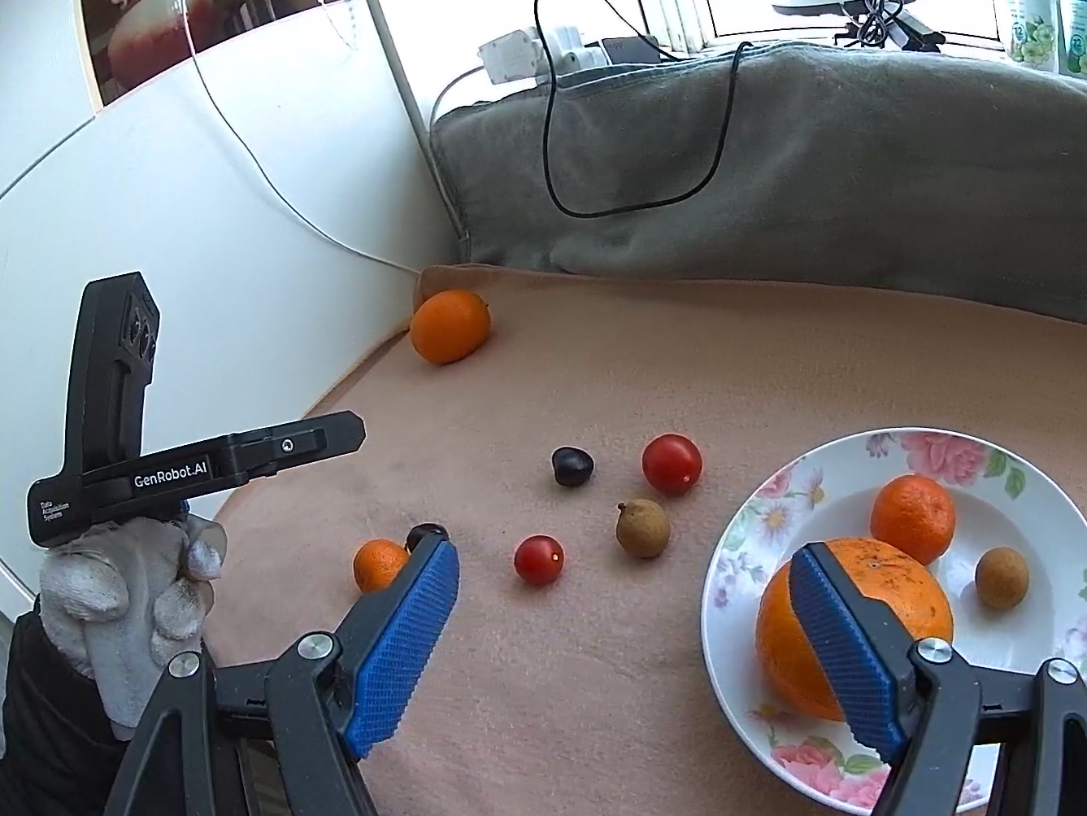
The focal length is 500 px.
Input: Is `depth(the red cherry tomato at pixel (672, 462)) - depth(the brown fruit at pixel (1002, 576))` positive or negative?
Output: positive
Input: Suppose the red cherry tomato at pixel (672, 462) gets towed away from the brown fruit at pixel (1002, 576). Which side of the red cherry tomato at pixel (672, 462) is at the back, left or right?
Output: right
Input: If this photo were mirrored left to right, would the part of the flowered plate at pixel (821, 495) end up on the right half?
Output: no
Input: If this photo were flipped vertically, top to bottom, would the brown fruit at pixel (1002, 576) be on the left or right side of the red cherry tomato at pixel (672, 462)?
Output: right
